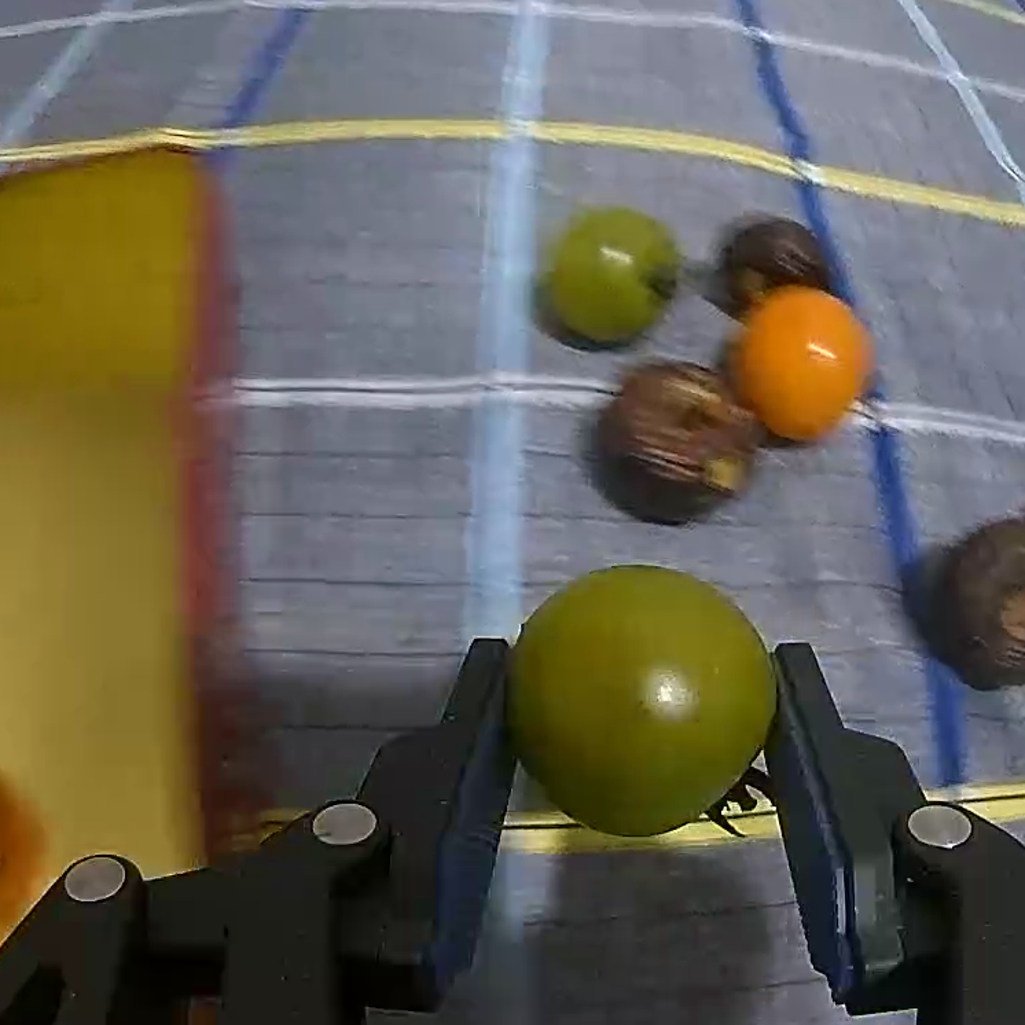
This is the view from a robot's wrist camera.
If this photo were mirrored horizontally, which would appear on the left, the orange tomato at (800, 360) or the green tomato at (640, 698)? the orange tomato
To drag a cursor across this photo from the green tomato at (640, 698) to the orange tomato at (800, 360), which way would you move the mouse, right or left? right
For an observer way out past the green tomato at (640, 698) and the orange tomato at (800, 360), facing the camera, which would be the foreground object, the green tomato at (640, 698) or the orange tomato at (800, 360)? the orange tomato
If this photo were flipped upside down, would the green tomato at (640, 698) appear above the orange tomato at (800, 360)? yes
